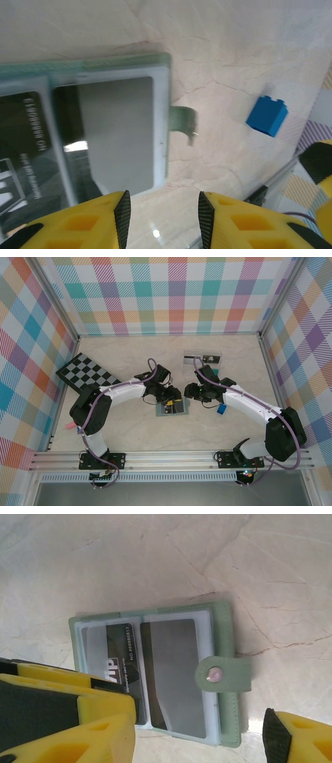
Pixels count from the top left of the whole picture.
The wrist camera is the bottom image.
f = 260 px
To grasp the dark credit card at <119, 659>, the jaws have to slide left.
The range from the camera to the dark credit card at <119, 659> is 217 millimeters.
